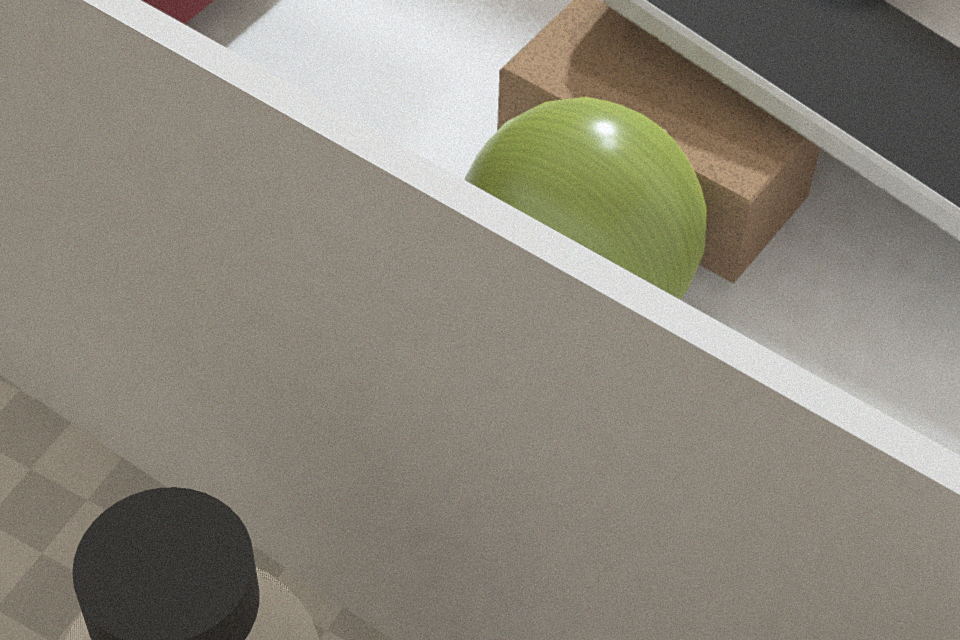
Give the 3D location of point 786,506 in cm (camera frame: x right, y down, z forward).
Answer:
(5.0, 3.0, 29.5)

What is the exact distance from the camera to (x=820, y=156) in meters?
0.53

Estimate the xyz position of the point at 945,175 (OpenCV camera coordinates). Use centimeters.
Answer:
(12.2, -3.8, 47.7)

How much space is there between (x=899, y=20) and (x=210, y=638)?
1.030ft

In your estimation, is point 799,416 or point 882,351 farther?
point 882,351

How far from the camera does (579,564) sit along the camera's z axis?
0.35 m

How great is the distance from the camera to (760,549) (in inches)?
12.16

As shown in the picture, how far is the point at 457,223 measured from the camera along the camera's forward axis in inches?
11.79

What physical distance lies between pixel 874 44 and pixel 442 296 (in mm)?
239

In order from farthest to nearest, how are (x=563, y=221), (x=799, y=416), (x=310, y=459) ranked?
(x=563, y=221) → (x=310, y=459) → (x=799, y=416)

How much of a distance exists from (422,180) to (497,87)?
0.826 ft

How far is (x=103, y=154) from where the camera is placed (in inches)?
14.23

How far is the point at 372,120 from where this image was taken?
1.768 ft

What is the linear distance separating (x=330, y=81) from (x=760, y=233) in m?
0.14

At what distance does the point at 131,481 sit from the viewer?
46.4 centimetres

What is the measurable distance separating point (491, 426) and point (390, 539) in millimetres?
72

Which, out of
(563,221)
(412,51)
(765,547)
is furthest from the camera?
(412,51)

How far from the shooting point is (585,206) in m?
0.44

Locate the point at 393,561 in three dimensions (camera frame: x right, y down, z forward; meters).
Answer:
(-0.019, 0.054, 0.407)

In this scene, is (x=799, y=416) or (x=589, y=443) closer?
(x=799, y=416)

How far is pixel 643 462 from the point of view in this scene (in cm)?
31.3

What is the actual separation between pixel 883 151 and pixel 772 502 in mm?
202

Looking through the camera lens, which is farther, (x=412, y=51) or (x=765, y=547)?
(x=412, y=51)
